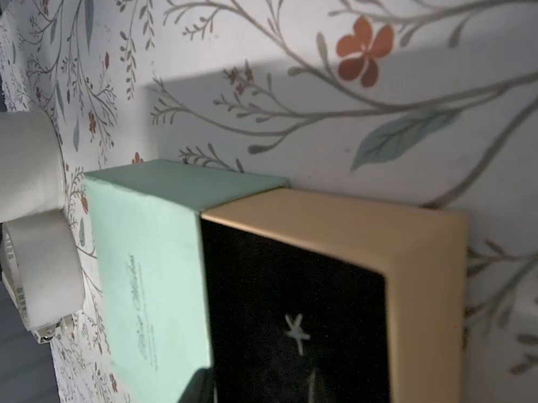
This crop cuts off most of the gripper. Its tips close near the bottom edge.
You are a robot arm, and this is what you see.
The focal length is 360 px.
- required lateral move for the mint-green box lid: left
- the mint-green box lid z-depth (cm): 11.3
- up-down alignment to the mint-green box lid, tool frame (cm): up by 3.3
